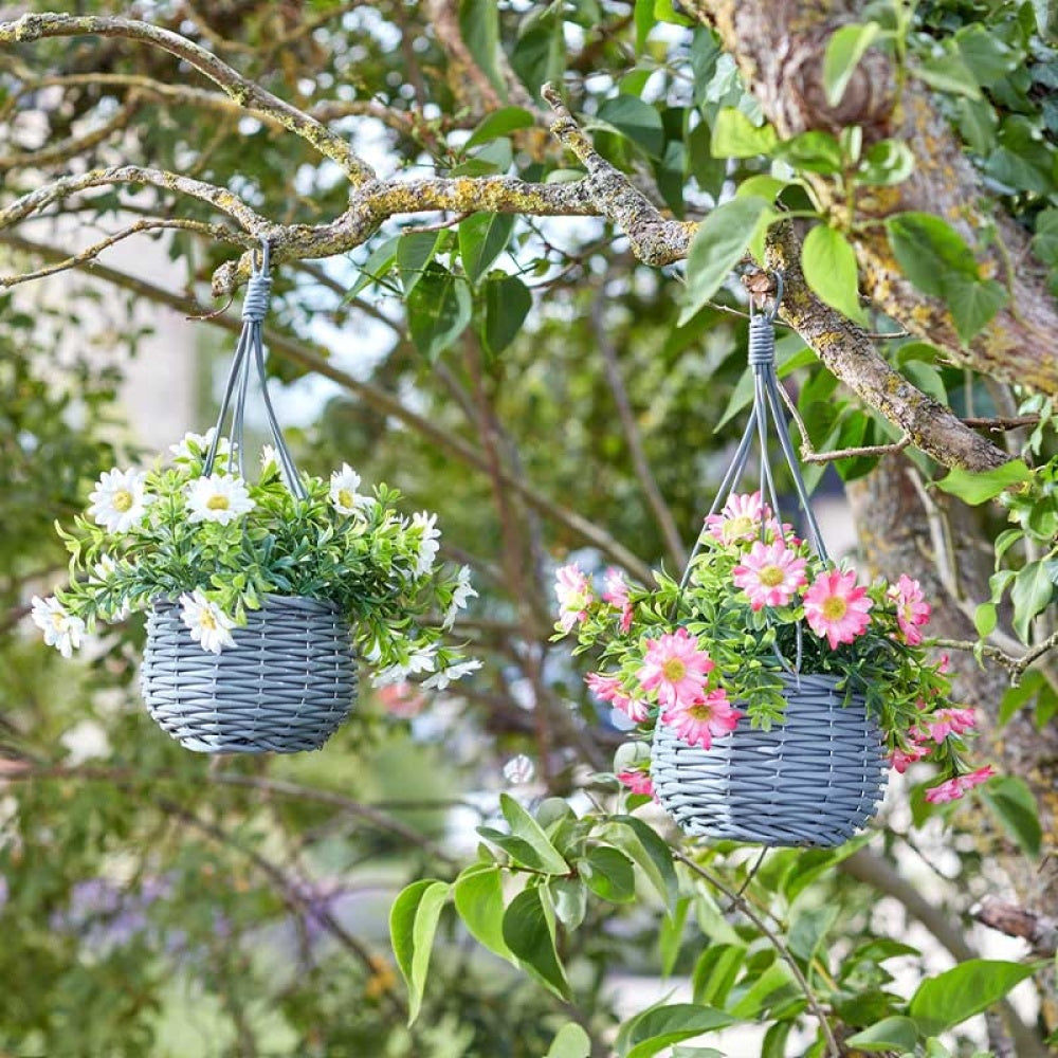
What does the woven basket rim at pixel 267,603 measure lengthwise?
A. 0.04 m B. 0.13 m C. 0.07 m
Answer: B
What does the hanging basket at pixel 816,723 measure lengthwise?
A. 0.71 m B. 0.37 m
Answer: B
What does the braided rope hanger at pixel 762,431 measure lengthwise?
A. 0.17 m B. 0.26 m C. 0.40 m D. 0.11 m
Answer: B
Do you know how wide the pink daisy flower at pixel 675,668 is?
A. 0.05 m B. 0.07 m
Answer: A
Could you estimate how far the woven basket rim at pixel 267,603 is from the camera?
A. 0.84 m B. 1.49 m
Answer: B
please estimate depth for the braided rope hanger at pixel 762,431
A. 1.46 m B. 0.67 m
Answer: A
